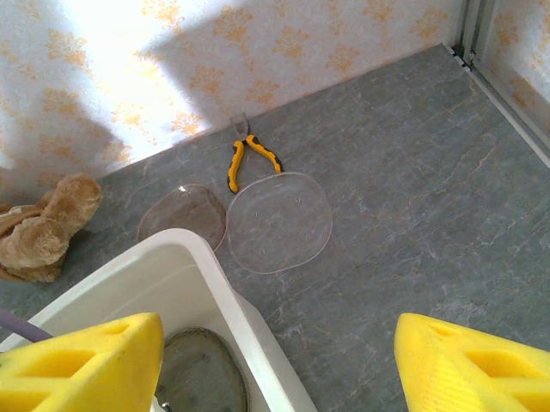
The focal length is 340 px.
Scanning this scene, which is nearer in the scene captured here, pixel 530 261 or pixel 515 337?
pixel 515 337

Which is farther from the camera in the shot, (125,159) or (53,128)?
(125,159)

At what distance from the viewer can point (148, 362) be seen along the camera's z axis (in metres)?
0.084

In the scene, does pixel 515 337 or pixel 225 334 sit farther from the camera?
pixel 225 334

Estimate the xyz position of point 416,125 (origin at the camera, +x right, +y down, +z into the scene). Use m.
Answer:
(0.200, -0.113, 0.486)

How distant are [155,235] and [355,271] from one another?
0.238 m

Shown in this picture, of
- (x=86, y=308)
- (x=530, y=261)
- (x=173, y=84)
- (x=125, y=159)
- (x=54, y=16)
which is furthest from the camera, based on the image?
(x=125, y=159)

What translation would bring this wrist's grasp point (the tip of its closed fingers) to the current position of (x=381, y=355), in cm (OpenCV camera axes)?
(11.0, 12.9, 26.5)

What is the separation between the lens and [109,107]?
531 mm

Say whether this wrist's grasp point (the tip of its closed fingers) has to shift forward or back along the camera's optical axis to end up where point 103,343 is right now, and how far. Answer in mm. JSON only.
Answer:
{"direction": "back", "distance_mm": 22}

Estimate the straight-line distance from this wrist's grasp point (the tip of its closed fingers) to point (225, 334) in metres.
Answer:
0.351

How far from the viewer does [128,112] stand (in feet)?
1.785

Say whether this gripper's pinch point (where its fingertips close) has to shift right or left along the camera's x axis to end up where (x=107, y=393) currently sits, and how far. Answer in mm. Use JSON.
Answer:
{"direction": "left", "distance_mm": 34}

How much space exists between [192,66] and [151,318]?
1.607 feet

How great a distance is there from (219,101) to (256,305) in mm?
339

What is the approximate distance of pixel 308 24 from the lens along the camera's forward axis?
0.490m

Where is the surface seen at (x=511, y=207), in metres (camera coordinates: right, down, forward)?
(0.275, 0.005, 0.392)

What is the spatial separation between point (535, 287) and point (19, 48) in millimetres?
678

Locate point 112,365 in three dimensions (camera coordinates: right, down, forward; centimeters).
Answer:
(-3.3, 3.3, 6.7)

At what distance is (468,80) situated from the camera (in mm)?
498

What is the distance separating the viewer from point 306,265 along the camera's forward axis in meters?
0.433

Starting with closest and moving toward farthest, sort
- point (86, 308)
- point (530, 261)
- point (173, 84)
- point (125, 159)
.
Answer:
point (86, 308) → point (530, 261) → point (173, 84) → point (125, 159)

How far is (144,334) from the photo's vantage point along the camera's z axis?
82 millimetres

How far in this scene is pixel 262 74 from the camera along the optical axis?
540mm

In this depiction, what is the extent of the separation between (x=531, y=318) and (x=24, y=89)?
0.695 meters

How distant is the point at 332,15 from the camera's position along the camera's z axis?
48.6 centimetres

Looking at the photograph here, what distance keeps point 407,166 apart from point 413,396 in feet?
1.357
